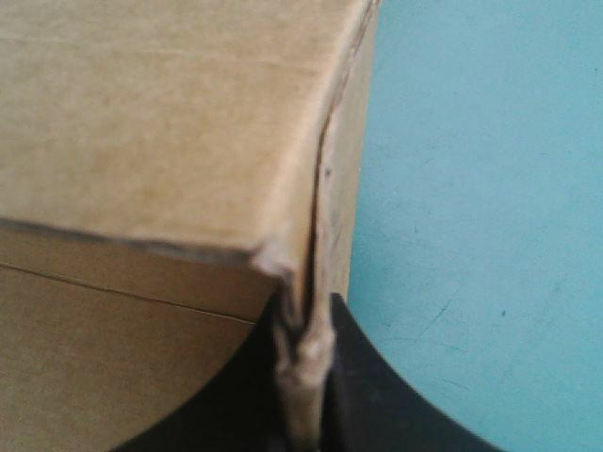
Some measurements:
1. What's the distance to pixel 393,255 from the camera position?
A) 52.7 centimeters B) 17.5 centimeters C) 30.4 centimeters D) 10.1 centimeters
C)
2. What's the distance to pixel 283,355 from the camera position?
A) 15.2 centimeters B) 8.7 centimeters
B)
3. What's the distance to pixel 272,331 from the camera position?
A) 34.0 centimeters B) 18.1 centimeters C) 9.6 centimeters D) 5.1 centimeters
C)
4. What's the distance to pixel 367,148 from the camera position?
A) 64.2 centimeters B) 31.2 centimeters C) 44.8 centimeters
B)
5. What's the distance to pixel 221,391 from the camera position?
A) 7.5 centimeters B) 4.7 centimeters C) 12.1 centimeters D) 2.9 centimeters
A)
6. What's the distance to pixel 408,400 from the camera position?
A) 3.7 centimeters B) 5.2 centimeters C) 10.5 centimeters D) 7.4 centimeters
D)
